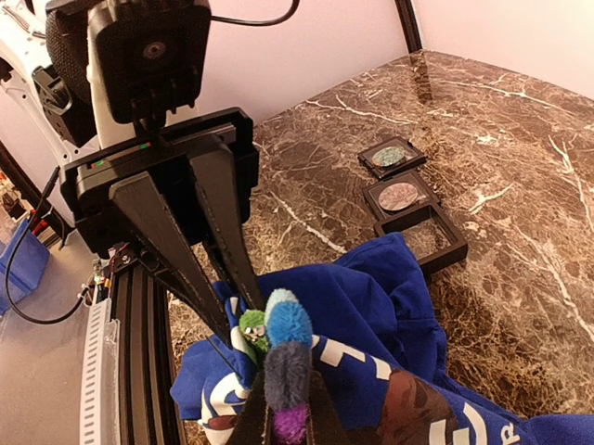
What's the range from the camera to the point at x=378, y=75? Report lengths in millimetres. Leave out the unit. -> 631
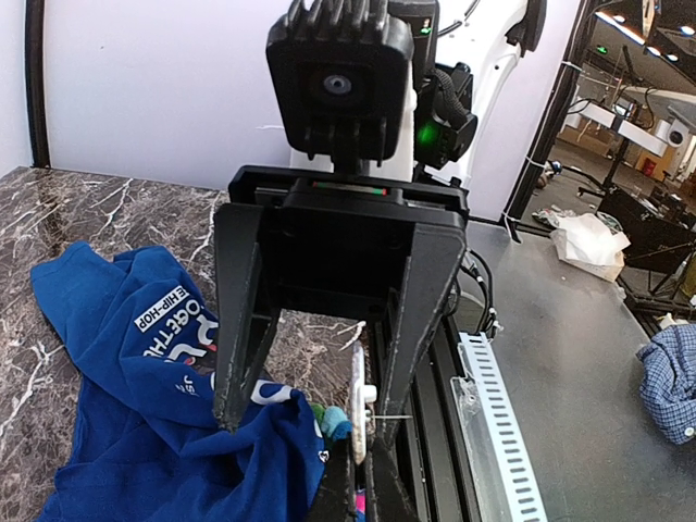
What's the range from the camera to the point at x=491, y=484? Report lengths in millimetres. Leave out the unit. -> 280
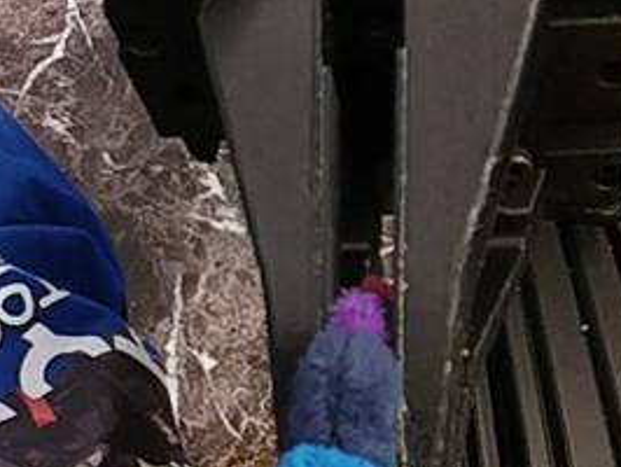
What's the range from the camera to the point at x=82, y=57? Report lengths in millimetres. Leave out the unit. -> 449
